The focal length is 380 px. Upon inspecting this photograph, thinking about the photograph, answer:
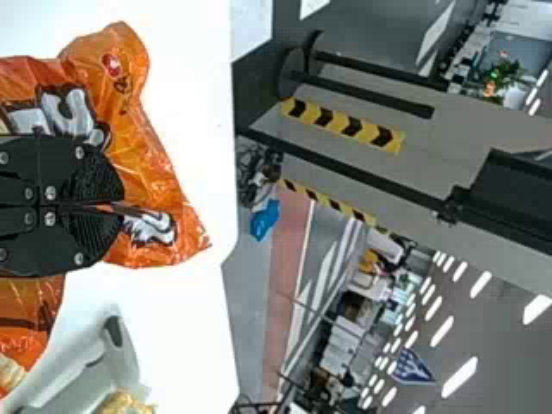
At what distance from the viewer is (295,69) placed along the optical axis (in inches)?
92.97

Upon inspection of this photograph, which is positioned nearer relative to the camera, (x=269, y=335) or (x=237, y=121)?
(x=237, y=121)

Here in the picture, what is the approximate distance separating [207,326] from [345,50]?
281.1cm

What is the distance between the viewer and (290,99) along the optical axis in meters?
2.461

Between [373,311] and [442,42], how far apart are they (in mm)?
7003

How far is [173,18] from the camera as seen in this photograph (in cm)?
39.0

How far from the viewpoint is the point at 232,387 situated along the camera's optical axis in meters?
1.488

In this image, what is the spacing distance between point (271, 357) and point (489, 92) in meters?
7.923

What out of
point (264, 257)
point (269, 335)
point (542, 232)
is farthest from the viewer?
point (269, 335)

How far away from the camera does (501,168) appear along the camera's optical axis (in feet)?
4.525

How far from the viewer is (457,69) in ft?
28.568

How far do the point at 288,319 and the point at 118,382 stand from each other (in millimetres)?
5551

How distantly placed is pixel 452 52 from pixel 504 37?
258.2 cm

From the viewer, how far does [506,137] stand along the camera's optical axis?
233.7 centimetres

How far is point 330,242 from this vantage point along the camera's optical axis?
19.985 ft

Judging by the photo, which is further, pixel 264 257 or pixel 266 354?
pixel 266 354

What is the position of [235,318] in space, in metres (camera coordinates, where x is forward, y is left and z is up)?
(3.576, 0.397, -1.070)

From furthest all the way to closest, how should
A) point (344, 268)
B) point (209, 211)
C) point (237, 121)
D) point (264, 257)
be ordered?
1. point (344, 268)
2. point (264, 257)
3. point (237, 121)
4. point (209, 211)

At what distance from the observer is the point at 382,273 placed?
1055.8cm

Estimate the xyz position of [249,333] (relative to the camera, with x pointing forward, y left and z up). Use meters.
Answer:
(4.226, 0.312, -1.437)

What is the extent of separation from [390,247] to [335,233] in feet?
11.234

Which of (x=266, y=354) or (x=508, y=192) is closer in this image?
(x=508, y=192)

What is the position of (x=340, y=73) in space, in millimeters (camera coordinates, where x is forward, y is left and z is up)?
(2860, -478, 1008)
